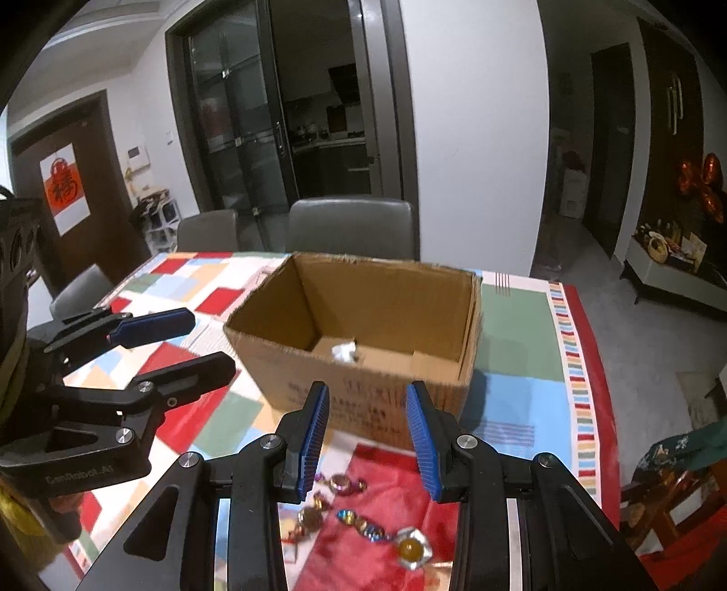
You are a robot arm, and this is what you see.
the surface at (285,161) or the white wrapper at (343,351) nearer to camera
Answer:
the white wrapper at (343,351)
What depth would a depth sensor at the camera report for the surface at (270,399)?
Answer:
about 13 in
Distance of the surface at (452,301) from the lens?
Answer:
about 12 in
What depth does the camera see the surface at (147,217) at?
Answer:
about 63 in
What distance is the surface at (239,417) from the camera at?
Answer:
about 13 in
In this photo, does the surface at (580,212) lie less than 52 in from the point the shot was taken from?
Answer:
nope
